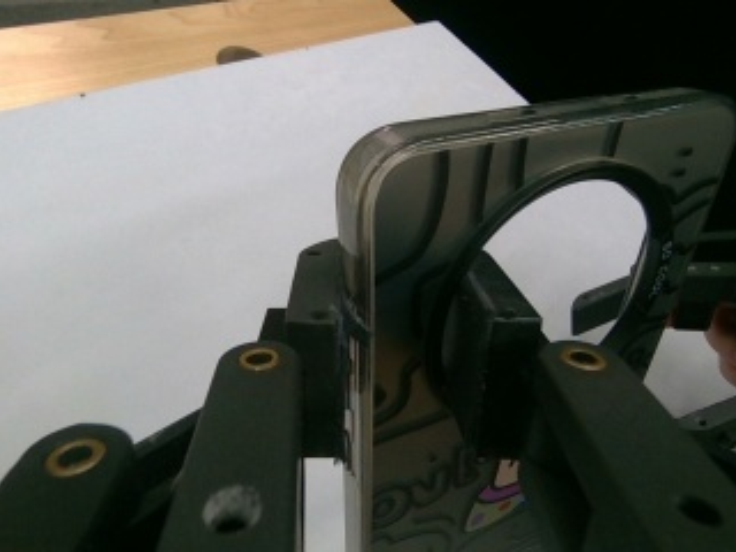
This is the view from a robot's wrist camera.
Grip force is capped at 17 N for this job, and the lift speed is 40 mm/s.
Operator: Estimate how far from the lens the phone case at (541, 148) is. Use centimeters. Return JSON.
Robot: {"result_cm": 8.3}
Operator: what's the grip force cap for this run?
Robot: The grip force cap is 17 N.
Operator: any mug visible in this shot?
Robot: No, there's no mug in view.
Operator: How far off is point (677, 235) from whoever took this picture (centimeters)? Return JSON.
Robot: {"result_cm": 10.6}
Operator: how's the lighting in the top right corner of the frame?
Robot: It's very dark there, almost solid black.
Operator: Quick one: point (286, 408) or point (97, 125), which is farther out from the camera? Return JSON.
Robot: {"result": "point (97, 125)"}
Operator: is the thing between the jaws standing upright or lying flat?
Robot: It's being held upright, on its edge.
